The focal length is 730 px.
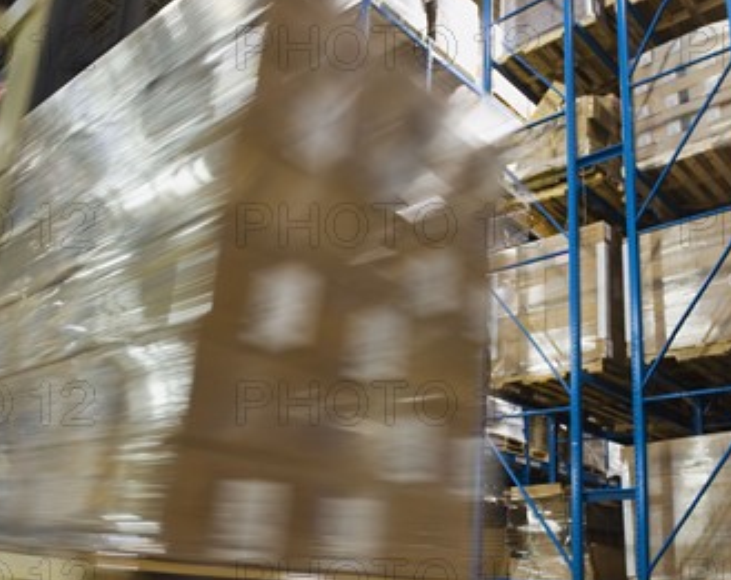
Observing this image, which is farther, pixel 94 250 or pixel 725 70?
pixel 725 70

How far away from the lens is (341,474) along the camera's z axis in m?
1.61

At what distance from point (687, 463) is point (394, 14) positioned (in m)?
4.48

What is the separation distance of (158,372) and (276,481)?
32 centimetres

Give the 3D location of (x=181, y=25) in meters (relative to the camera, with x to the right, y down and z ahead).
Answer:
(-0.41, -0.59, 1.81)

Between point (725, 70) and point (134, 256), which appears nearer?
point (134, 256)

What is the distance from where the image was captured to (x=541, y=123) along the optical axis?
18.8 ft

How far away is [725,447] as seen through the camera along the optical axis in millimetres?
4000

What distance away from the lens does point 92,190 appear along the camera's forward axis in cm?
185

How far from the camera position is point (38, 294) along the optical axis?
187 centimetres

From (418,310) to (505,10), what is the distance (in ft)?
16.6

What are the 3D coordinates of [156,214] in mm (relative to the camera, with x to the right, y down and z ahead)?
(-423, -149, 1608)

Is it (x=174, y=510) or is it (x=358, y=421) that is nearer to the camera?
(x=174, y=510)

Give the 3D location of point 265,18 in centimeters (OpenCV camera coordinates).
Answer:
(-20, -56, 163)

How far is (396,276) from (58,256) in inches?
31.4

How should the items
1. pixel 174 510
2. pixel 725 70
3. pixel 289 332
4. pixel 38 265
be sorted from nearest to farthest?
pixel 174 510
pixel 289 332
pixel 38 265
pixel 725 70

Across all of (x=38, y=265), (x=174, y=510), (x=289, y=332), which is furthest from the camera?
(x=38, y=265)

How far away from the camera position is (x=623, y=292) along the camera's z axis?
16.1 feet

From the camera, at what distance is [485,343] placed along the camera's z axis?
2.16 m

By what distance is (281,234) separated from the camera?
1.60m

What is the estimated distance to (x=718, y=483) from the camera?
3978 millimetres

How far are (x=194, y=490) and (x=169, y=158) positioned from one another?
708 mm

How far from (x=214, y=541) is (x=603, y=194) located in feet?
16.0
